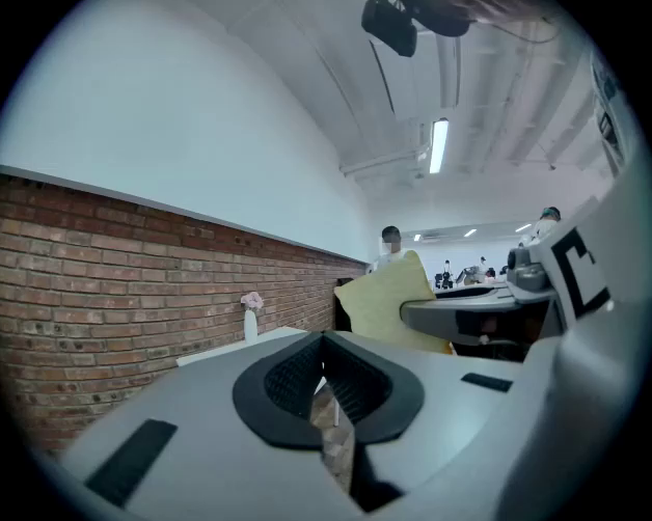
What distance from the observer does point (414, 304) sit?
0.133 meters

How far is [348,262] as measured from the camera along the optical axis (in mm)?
2512

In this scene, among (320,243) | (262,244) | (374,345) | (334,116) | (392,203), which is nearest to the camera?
(374,345)

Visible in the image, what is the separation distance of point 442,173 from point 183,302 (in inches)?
176.49

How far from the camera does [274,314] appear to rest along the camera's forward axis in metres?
1.085

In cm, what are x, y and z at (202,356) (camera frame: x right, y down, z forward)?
(-59.5, 46.9, 56.7)

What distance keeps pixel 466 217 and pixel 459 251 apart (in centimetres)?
140.4

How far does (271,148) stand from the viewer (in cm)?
93.5

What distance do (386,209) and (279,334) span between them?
353.1 centimetres

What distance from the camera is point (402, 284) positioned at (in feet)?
0.506

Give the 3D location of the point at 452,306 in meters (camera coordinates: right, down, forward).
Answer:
(0.096, 0.035, 0.098)

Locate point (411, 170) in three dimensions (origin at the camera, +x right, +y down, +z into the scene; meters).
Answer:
(1.618, -1.692, 2.503)

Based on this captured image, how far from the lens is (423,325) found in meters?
0.121

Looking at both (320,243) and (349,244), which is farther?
(349,244)

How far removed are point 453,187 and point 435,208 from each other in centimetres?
65.6

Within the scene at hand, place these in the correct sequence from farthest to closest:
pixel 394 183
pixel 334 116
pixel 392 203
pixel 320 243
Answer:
pixel 392 203, pixel 394 183, pixel 334 116, pixel 320 243

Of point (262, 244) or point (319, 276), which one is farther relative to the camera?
point (319, 276)

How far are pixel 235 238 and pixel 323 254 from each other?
42.27 inches

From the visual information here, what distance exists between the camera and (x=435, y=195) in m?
2.987

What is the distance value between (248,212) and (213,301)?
51.8cm

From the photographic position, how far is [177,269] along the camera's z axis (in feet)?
1.810

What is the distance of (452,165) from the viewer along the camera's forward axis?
2.407 m

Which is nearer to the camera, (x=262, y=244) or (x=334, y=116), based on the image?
(x=262, y=244)
